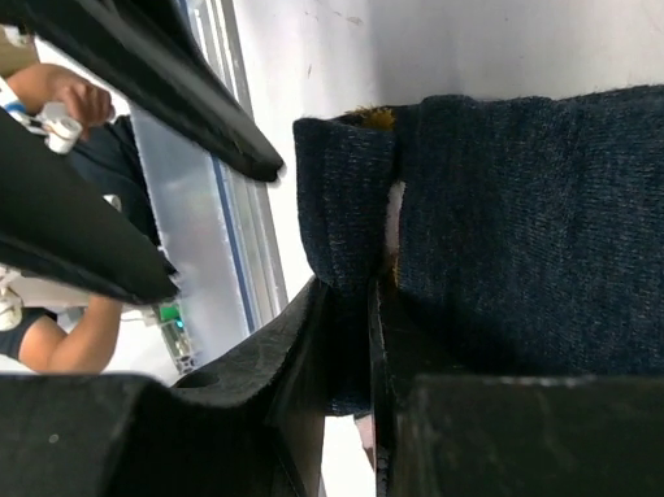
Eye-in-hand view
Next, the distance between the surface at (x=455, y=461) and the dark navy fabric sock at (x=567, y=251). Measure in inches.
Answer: I get 2.6 in.
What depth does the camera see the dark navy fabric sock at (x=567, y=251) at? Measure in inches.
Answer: Estimated at 3.4 in.
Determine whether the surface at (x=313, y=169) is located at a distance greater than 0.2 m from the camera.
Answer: Nope
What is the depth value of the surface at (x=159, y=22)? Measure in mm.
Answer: 105 mm from the camera.
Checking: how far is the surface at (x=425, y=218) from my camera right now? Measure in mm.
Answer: It's 121 mm away.
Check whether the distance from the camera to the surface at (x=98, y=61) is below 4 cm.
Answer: Nope
